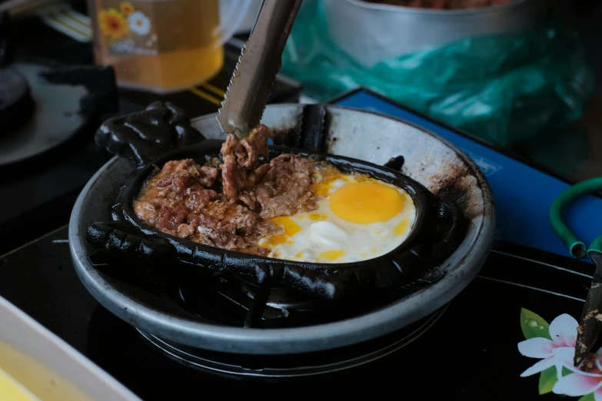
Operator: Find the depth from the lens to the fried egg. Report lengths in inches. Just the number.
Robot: 24.8
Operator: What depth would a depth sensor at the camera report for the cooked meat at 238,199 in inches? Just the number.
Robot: 25.9
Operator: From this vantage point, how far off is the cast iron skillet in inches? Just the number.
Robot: 22.7
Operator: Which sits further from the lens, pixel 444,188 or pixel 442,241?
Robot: pixel 444,188
